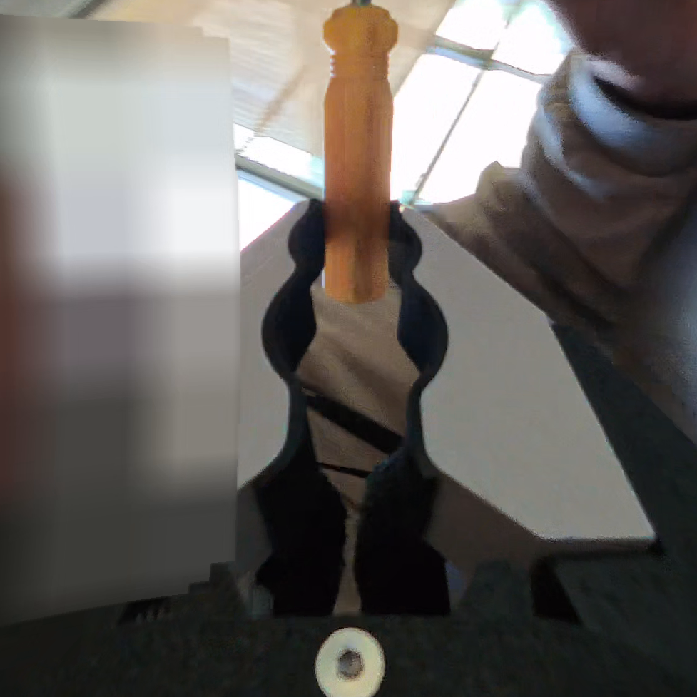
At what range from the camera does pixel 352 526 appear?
308 millimetres

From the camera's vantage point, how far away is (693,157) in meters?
0.28

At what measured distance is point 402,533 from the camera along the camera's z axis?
25.8 cm

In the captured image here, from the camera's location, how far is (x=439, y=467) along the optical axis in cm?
7.4

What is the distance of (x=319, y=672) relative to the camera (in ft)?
0.18

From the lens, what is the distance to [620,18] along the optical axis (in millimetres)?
194

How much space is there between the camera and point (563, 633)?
5.5 centimetres

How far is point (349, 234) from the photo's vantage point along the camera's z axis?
13.3cm

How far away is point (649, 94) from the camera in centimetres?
24.9
